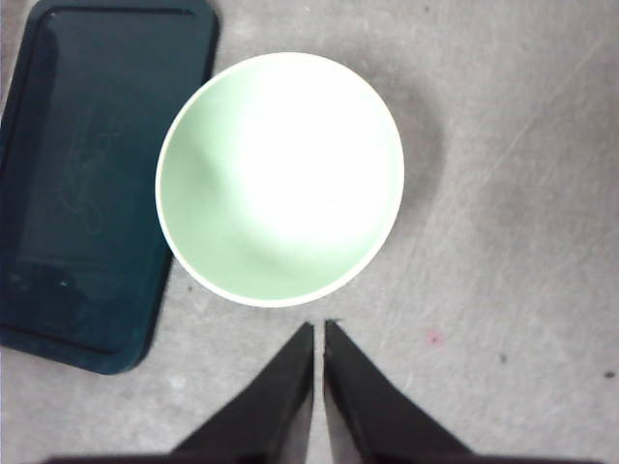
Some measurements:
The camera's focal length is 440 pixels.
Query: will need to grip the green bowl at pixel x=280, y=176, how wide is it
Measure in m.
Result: 0.138 meters
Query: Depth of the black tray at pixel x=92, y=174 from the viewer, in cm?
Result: 31.2 centimeters
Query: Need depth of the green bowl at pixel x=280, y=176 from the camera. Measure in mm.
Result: 289 millimeters
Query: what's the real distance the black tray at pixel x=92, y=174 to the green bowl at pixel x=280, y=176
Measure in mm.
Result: 136 millimeters
